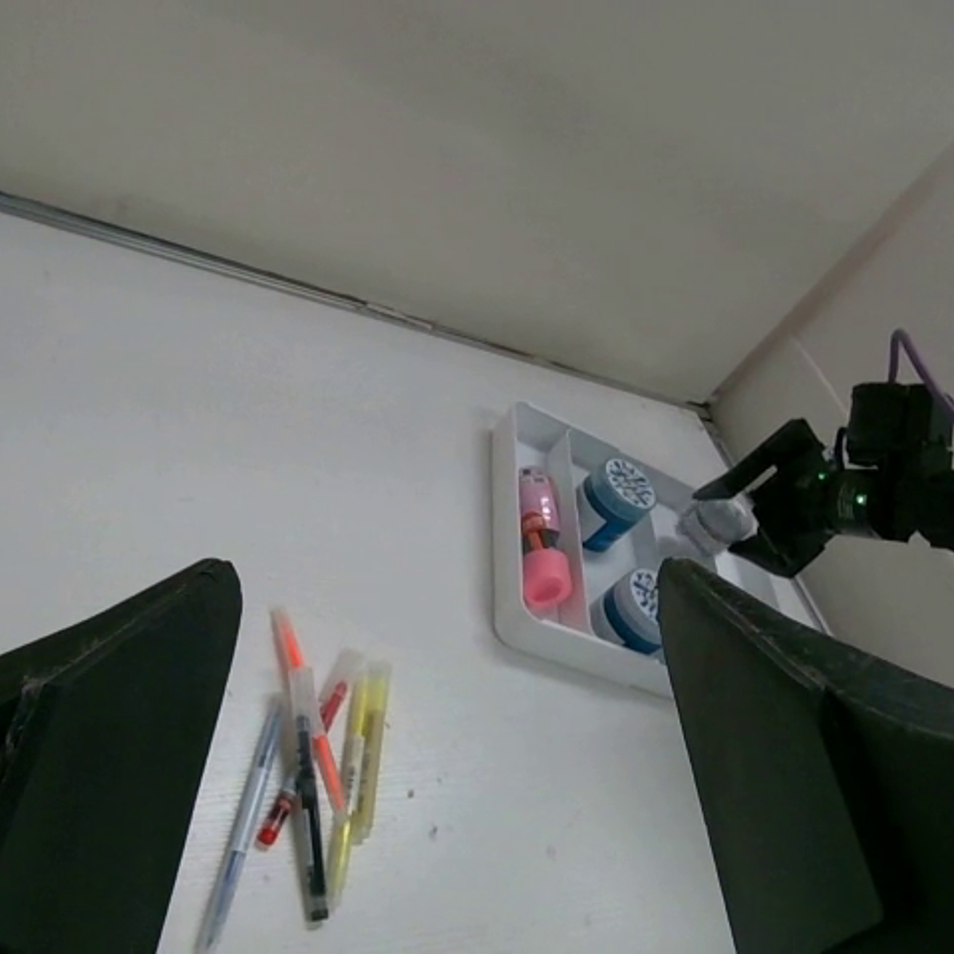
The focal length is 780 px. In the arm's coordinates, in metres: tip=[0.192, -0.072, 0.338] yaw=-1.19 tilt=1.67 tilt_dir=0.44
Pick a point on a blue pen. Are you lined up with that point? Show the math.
Blue pen: at (265, 754)
Going straight down, the gripper lands: below the image
Error right in the image ≈ 0.053 m
Error up in the image ≈ 0.120 m
Image right, in the arm's axes = (cos(yaw), sin(yaw)) = (cos(-1.19), sin(-1.19)) = (0.372, -0.928)
Image up, in the arm's axes = (-sin(yaw), cos(yaw)) = (0.928, 0.372)
Move = error right × image right + error up × image up = 0.053 × (0.372, -0.928) + 0.120 × (0.928, 0.372) = (0.131, -0.005) m
New position = tip + move = (0.192, -0.072) + (0.131, -0.005) = (0.323, -0.077) m
Length of the move = √(0.131² + (-0.005)²) = 0.131 m
Lined up (within 0.02 m)? 0.131 ≥ 0.02, so no
